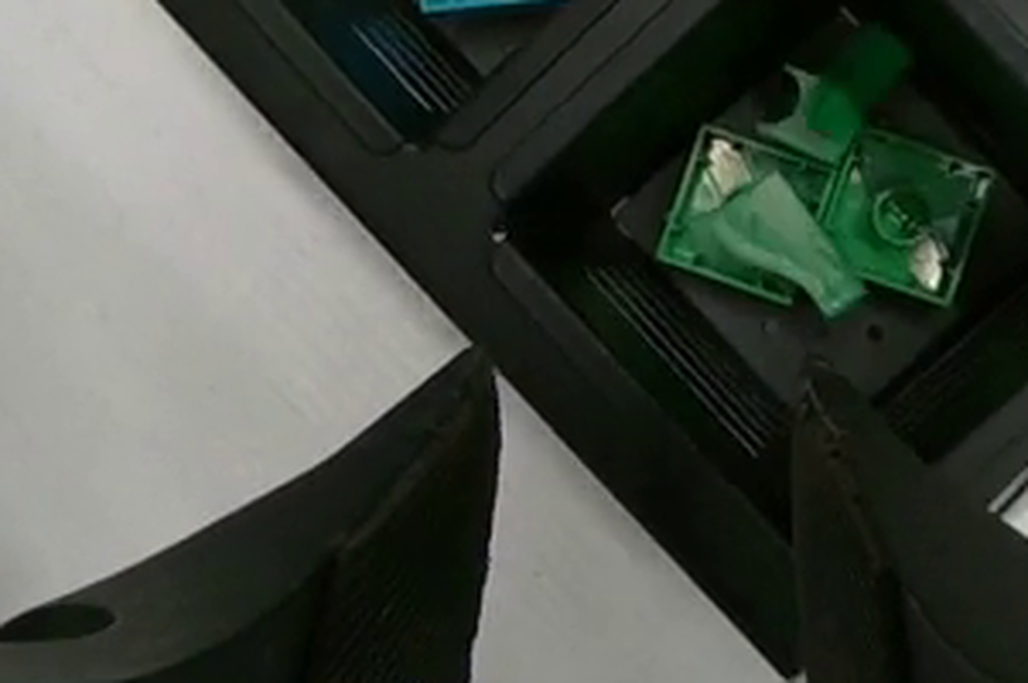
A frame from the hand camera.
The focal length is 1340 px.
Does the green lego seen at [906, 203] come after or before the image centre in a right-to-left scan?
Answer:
before
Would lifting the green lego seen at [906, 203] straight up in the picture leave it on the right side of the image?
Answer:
yes
